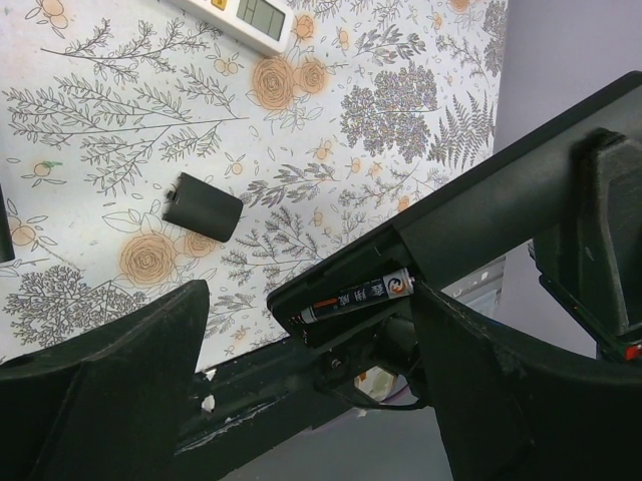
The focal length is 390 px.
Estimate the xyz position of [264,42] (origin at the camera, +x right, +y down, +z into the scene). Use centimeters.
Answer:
(-3.6, -14.9, 28.9)

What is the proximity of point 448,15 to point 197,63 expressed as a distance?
0.313m

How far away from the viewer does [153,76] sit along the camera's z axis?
0.264 meters

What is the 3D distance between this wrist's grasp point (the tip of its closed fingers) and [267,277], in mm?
214

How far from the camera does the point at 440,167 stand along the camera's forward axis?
49.1 cm

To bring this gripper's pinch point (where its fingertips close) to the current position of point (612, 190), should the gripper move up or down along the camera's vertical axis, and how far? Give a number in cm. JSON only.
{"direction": "up", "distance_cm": 3.6}

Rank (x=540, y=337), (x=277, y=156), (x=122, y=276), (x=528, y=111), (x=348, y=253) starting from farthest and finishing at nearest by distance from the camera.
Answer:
(x=540, y=337), (x=528, y=111), (x=277, y=156), (x=122, y=276), (x=348, y=253)

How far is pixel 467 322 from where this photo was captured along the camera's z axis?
0.101 metres

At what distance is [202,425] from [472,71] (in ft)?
1.654

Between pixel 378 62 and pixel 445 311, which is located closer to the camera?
pixel 445 311

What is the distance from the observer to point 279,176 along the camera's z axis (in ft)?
1.130

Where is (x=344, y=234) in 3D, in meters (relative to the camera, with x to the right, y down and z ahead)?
(0.033, -0.009, 0.410)

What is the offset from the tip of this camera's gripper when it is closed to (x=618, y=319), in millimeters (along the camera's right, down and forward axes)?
(119, 11, 0)

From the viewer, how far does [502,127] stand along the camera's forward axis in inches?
23.30

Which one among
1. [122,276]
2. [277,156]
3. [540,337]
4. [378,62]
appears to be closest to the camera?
[122,276]

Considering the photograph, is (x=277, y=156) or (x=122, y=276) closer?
(x=122, y=276)

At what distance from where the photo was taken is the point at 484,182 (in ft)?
0.426

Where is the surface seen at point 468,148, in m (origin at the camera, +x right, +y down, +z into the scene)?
(0.207, -0.127, 0.521)

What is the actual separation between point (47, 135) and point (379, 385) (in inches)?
17.52

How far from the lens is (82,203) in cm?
25.4

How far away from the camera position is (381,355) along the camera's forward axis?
461 millimetres

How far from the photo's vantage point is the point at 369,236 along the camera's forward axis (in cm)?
13.9

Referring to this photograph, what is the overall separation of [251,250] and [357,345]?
188 millimetres

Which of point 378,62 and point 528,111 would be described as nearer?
point 378,62

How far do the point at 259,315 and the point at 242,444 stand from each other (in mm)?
134

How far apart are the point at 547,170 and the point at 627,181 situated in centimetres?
2.6

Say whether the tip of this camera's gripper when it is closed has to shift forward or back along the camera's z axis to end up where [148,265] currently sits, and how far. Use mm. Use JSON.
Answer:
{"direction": "forward", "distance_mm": 140}
